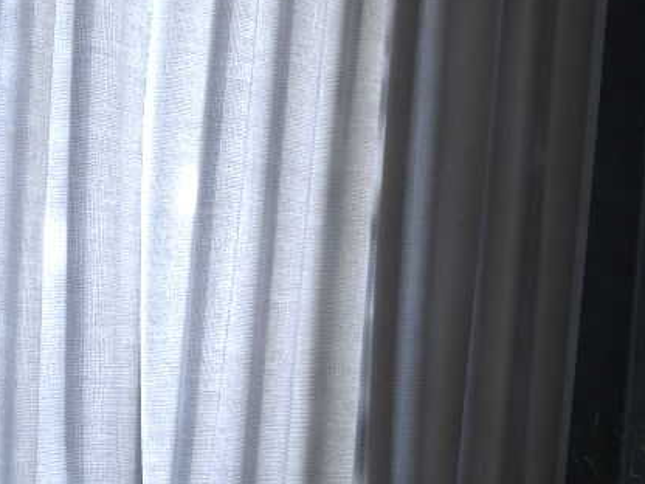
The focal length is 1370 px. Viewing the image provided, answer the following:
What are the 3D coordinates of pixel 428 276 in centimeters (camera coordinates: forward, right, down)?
(267, 21, 7)

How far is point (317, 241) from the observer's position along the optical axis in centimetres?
259

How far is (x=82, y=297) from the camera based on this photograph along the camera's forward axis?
2.34 m

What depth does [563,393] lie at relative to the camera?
2.77m

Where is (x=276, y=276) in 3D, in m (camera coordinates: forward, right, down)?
(2.51, -0.08, 0.06)

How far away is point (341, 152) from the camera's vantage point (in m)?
2.57

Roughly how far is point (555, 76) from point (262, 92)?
0.60 m

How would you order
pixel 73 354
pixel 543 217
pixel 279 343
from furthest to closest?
pixel 543 217 → pixel 279 343 → pixel 73 354

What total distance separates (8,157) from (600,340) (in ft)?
4.51

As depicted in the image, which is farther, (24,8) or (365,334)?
(365,334)

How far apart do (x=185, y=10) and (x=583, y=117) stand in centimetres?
84

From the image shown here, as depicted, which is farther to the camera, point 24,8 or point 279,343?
point 279,343

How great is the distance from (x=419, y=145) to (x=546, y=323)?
0.44 meters

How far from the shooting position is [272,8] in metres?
2.56

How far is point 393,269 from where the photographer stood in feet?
8.49

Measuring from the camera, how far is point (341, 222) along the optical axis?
2.56 metres

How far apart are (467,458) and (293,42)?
2.86 feet

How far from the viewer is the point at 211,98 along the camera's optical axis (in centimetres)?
246

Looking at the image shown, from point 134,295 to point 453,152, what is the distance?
0.69 meters

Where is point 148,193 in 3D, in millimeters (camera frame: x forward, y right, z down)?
(2465, -312, -87)

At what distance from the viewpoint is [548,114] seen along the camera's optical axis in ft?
9.07

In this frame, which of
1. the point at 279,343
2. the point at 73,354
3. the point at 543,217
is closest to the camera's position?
the point at 73,354
